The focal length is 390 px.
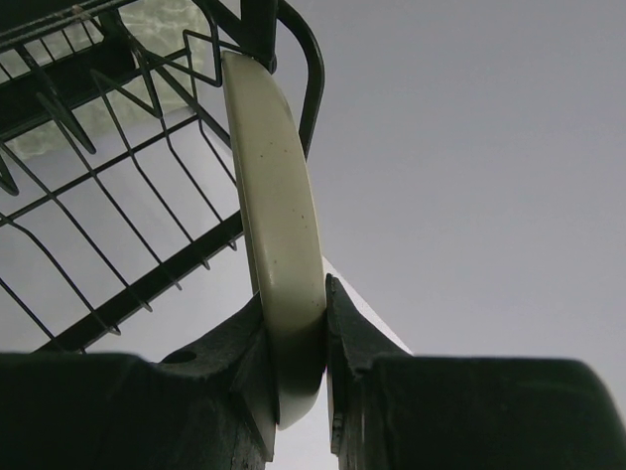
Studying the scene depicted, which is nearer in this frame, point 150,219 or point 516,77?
point 516,77

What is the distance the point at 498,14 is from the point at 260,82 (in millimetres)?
216

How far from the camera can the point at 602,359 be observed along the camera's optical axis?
322mm

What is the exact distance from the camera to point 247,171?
10.5 centimetres

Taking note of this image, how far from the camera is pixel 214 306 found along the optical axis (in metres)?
0.430

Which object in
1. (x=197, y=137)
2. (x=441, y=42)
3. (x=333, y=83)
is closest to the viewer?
(x=441, y=42)

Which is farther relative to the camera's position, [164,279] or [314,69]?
[164,279]

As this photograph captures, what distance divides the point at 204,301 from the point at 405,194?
0.241m

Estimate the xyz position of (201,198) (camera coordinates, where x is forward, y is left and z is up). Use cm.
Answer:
(49.3, 14.0, 4.6)

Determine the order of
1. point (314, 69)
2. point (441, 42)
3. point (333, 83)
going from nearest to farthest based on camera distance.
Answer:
point (314, 69)
point (441, 42)
point (333, 83)

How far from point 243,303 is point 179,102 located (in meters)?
0.281

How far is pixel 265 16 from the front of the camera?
0.135m

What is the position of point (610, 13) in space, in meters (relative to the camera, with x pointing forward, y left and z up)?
(0.214, -0.167, 0.124)

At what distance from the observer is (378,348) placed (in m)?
0.078

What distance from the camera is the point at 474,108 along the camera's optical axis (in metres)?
0.290

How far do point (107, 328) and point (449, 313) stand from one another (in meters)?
0.321

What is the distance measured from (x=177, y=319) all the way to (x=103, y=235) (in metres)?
0.124

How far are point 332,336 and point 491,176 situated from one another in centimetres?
27.0

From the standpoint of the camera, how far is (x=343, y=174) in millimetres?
416

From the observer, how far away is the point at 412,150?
34.5 cm

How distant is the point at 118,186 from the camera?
18.21 inches

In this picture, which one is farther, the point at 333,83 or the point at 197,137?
the point at 197,137

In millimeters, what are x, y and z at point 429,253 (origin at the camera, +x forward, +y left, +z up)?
(391, -117, -19)
